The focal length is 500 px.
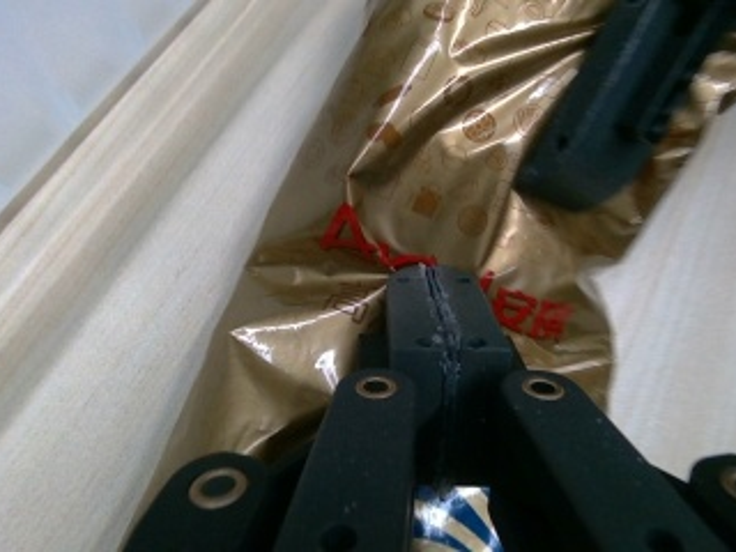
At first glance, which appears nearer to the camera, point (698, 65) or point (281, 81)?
point (698, 65)

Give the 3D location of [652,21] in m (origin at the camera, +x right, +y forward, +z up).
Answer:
(0.052, 0.089, 0.046)

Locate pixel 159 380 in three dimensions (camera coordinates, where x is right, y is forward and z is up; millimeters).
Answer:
(-48, 117, -24)

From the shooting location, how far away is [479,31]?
94 millimetres

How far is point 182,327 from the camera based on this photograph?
0.12m

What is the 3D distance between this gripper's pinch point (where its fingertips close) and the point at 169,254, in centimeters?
6.7

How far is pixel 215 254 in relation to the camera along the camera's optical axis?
0.13 metres

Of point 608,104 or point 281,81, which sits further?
point 281,81

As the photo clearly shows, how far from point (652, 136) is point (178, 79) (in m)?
0.12

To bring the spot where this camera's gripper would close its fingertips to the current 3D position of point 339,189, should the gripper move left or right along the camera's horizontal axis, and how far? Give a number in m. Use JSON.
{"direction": "left", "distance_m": 0.019}

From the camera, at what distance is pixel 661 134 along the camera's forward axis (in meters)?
0.09

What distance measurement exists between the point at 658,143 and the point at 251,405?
0.284ft

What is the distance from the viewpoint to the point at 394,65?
93mm

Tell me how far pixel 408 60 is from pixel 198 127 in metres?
0.07

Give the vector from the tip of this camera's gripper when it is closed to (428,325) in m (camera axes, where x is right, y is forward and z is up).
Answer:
(-0.004, -0.035, 0.000)

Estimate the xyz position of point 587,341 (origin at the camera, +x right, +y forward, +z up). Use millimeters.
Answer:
(43, 95, -13)

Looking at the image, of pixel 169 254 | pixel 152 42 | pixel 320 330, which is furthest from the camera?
pixel 152 42

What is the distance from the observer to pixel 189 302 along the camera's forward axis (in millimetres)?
124

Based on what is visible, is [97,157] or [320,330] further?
[97,157]

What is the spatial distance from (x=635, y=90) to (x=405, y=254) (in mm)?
51

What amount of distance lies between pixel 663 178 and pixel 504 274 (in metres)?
0.04

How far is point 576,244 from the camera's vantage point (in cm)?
9.6

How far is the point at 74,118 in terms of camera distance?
0.448 ft

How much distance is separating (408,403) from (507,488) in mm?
19

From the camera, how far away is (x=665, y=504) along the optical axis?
0.154 feet

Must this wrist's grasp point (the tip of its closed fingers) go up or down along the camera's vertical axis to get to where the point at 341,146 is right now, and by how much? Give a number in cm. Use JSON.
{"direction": "up", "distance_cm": 3.2}

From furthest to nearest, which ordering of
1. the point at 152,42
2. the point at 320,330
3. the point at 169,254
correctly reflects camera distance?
1. the point at 152,42
2. the point at 169,254
3. the point at 320,330
